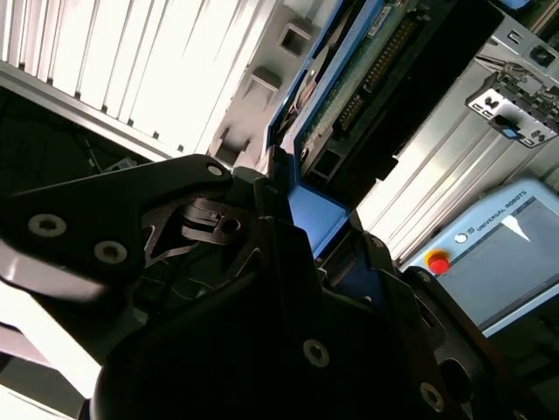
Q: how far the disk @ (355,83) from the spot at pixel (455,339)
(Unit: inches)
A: Just about 3.5 inches.
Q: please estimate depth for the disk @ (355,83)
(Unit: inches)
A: Around 4.7 inches.
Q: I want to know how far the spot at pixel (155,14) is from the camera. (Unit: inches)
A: Around 16.8 inches.
